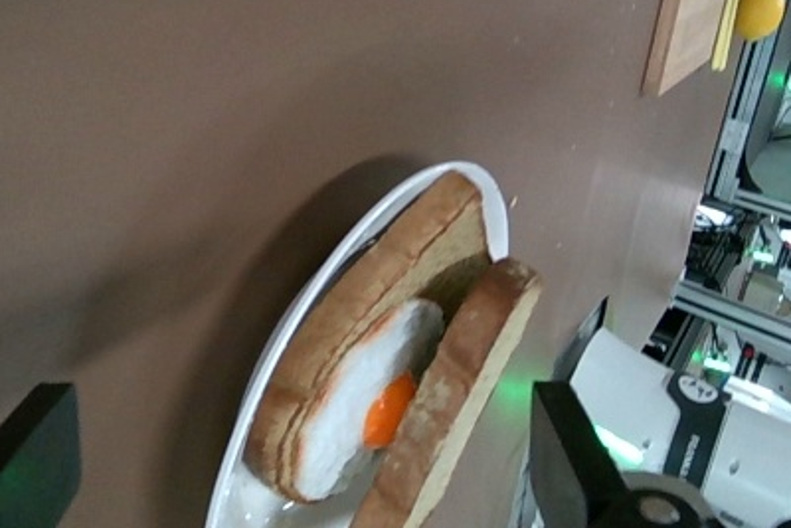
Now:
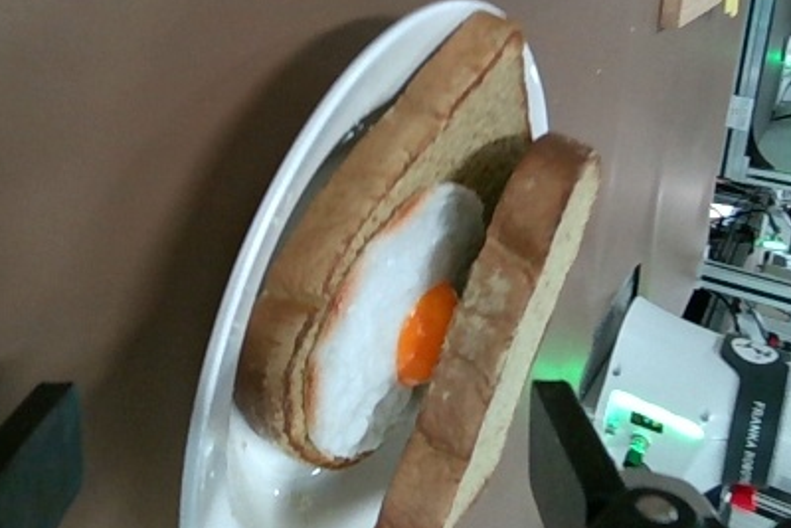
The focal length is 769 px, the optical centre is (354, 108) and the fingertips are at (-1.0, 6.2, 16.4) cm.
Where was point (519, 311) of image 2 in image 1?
[455, 411]
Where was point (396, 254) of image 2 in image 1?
[368, 357]
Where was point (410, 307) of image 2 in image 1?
[377, 394]
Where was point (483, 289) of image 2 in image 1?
[430, 392]
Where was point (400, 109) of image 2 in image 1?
[381, 246]
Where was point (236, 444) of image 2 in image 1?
[240, 487]
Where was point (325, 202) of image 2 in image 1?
[319, 317]
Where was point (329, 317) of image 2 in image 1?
[314, 404]
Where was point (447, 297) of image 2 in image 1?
[407, 386]
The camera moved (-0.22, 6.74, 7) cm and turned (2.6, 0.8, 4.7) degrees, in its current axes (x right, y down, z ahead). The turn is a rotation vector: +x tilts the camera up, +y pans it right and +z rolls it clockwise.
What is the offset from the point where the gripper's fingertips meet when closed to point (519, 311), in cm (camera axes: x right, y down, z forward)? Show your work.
In image 1: (455, 411)
Lens distortion: small
With the camera's turn undone = (455, 411) rotated by (-2.6, -0.8, -4.7) degrees = (472, 442)
Parallax in y = 442 - 311 = 131 px
Pixels from centre = 442 - 108 = 334 px
Depth = (focal length * move down - pixels from centre * move ahead) / parallax = (769 * 6.74 - 334 * 7) / 131 = (5183.06 - 2338) / 131 = 2845.06 / 131 = 21.7 cm
Right of the camera = (x - centre x) * depth / focal length = (519 - 354) * 21.7 / 769 = 4.7 cm
Down from the camera = (y - centre y) * depth / focal length = (311 - 108) * 21.7 / 769 = 5.7 cm
From the fingertips = (right, down, depth) - fingertips = (4.7, 5.7, 21.7) - (-1.0, 6.2, 16.4) = (5.7, -0.5, 5.3) cm
Between the fingers? no
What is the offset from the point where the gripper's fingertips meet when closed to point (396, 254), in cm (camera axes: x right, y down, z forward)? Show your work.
In image 1: (368, 357)
Lens distortion: small
With the camera's turn undone = (368, 357) rotated by (-2.6, -0.8, -4.7) degrees = (380, 394)
Parallax in y = 394 - 254 = 140 px
Pixels from centre = 394 - 108 = 286 px
Depth = (focal length * move down - pixels from centre * move ahead) / parallax = (769 * 6.74 - 286 * 7) / 140 = (5183.06 - 2002) / 140 = 3181.06 / 140 = 22.7 cm
Right of the camera = (x - centre x) * depth / focal length = (396 - 354) * 22.7 / 769 = 1.2 cm
Down from the camera = (y - centre y) * depth / focal length = (254 - 108) * 22.7 / 769 = 4.3 cm
From the fingertips = (right, down, depth) - fingertips = (1.2, 4.3, 22.7) - (-1.0, 6.2, 16.4) = (2.2, -1.9, 6.3) cm
Between the fingers? no
